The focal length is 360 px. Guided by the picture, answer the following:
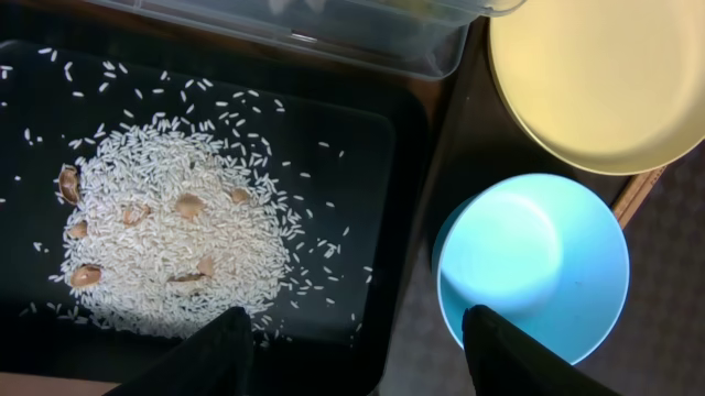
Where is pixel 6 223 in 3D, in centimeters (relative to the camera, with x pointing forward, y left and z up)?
(21.7, 21.4, -1.5)

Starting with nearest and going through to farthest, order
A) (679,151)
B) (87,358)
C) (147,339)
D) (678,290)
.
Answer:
(87,358) → (147,339) → (679,151) → (678,290)

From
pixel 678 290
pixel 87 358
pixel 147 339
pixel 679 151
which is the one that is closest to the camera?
pixel 87 358

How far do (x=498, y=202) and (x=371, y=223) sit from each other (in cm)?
8.9

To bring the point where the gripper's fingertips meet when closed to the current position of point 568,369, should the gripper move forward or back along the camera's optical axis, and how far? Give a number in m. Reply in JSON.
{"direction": "back", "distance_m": 0.035}

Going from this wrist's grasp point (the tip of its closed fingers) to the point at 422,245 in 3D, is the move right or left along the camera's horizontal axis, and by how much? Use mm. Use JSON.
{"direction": "right", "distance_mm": 47}

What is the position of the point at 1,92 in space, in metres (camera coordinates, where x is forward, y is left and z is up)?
(0.213, 0.212, 0.064)

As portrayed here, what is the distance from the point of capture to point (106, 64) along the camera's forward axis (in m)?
0.218

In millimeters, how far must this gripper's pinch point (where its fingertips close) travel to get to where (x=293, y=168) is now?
155

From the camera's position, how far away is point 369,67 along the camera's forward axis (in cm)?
23.5

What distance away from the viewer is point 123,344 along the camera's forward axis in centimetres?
22.1

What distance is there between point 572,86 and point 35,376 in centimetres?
37.2

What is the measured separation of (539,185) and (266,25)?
0.641 feet

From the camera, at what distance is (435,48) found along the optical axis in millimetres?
237

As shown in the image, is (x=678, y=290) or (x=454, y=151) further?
(x=678, y=290)

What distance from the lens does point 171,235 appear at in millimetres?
225

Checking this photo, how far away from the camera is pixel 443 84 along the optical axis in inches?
9.58

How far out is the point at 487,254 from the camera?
0.826ft

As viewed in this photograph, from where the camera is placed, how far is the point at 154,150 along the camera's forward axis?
22.4 cm

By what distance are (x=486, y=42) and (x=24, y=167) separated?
0.305 meters

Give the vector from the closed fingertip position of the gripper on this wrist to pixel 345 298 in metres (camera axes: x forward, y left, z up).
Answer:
(0.149, 0.006, -0.034)

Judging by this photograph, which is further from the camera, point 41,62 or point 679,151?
point 679,151

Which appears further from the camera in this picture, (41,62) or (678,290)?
(678,290)

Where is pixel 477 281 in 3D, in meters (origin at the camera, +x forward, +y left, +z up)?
(0.252, -0.086, -0.058)

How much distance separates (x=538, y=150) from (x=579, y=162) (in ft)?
0.094

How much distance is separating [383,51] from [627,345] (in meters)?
0.286

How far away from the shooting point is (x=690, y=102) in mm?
258
